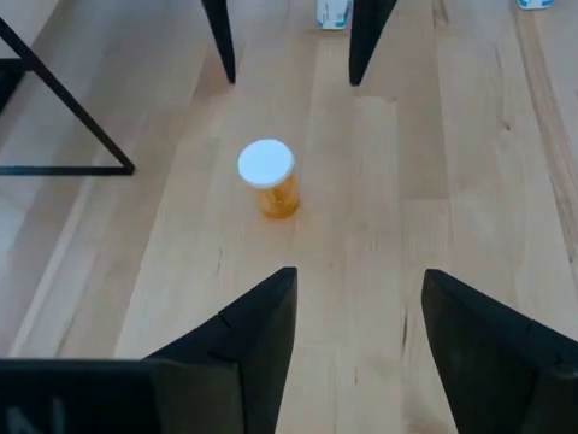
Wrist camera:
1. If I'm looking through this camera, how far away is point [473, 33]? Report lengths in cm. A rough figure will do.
Somewhere near 45 centimeters.
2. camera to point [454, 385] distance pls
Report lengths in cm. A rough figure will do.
Depth: 8 centimeters.
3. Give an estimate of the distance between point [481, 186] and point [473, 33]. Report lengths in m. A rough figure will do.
My estimate is 0.22 meters.
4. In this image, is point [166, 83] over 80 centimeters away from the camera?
Nope
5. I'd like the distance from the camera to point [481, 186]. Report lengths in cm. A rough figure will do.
Looks like 35 centimeters.
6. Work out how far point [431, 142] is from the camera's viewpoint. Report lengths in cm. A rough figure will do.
Depth: 38 centimeters.
